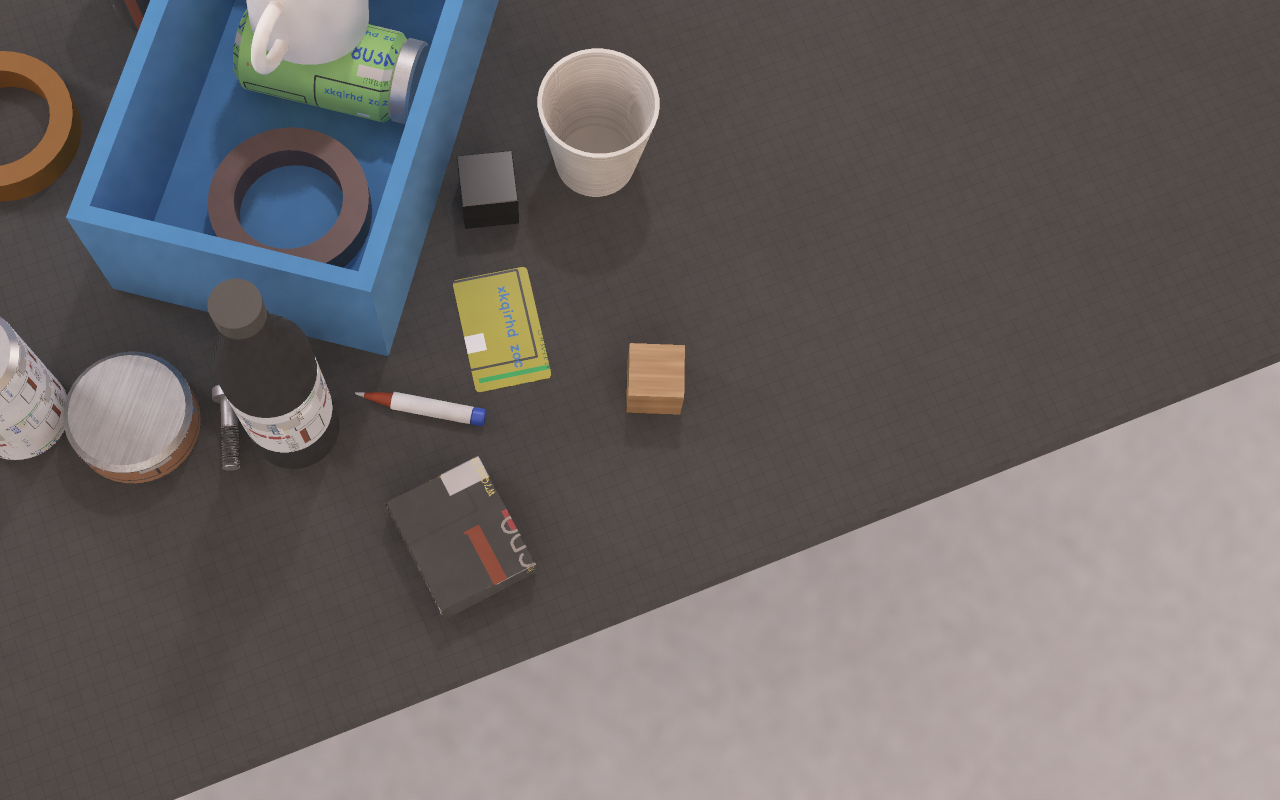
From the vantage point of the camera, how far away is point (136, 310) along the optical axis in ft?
3.814

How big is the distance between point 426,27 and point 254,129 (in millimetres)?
150

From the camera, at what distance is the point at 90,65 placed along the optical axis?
4.003 feet

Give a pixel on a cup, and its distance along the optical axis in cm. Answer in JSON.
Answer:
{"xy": [597, 118], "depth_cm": 121.3}

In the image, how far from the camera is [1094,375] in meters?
1.184

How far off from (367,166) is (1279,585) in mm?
1325

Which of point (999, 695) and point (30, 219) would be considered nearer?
point (30, 219)

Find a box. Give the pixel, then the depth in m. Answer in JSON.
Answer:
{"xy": [461, 537], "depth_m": 1.095}

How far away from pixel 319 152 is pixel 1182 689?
50.53 inches

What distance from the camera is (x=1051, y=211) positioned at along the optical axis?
4.011 feet

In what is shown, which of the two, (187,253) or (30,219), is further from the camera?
(30,219)

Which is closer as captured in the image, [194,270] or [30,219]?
[194,270]

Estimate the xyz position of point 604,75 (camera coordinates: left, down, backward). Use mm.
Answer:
(25, -228, -1167)

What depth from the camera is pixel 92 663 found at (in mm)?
1085

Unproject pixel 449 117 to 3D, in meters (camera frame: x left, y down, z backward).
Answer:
(0.134, -0.199, -1.170)

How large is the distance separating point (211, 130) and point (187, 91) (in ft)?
0.112

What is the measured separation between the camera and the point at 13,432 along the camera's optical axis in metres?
1.072

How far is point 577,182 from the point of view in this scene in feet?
3.881

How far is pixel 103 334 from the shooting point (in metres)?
1.156
